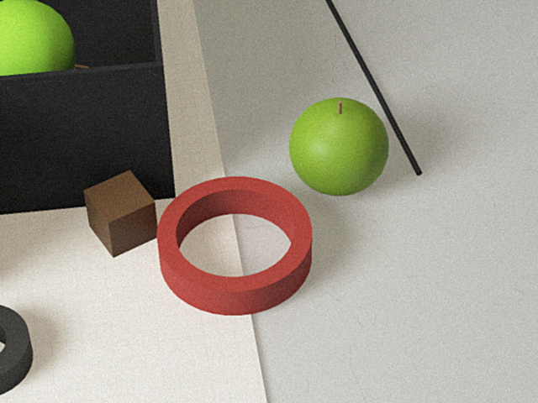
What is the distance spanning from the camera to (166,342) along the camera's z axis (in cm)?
92.1

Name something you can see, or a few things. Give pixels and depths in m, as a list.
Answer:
- block (121, 213): 0.950 m

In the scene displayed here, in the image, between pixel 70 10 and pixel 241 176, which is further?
pixel 70 10

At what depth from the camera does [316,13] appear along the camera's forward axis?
1.14 meters

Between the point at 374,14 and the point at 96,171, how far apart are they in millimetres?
283

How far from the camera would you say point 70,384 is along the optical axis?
2.953 feet

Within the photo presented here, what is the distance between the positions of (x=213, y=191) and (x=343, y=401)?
17.4 centimetres

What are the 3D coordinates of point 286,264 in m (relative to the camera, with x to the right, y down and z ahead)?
(0.011, 0.040, 0.931)

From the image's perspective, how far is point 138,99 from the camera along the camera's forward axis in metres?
0.94

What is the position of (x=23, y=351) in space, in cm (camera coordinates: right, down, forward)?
(-14.9, 9.1, 89.4)

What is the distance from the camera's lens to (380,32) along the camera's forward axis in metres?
1.12

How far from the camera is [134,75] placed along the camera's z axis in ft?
3.02

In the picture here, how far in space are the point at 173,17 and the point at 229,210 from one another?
8.41 inches

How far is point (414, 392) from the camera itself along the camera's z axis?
0.89m

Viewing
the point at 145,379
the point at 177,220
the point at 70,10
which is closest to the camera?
the point at 145,379

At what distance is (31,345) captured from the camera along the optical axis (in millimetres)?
910

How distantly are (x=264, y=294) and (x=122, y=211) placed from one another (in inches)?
4.26
